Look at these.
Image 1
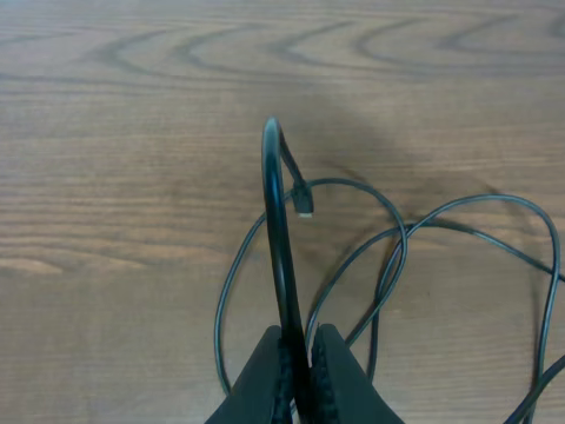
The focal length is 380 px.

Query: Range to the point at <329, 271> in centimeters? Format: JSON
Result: {"answer_cm": 33.5}
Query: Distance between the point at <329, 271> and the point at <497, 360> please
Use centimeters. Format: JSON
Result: {"answer_cm": 15.4}
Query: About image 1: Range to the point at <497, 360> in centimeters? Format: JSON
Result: {"answer_cm": 30.1}
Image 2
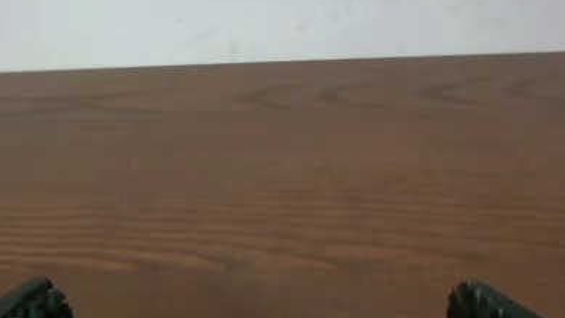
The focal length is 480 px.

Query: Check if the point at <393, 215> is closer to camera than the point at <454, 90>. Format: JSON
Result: {"answer": true}
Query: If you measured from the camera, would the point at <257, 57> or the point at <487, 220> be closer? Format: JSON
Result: {"answer": "point at <487, 220>"}
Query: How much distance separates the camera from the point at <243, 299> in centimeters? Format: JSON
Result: {"answer_cm": 29.8}
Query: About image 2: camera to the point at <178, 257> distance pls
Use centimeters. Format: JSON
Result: {"answer_cm": 32.9}
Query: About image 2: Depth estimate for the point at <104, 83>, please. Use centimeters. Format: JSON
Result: {"answer_cm": 56.3}
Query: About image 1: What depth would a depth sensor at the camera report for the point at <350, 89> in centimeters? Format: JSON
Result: {"answer_cm": 41.2}
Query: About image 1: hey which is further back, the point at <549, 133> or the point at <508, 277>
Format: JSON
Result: {"answer": "point at <549, 133>"}
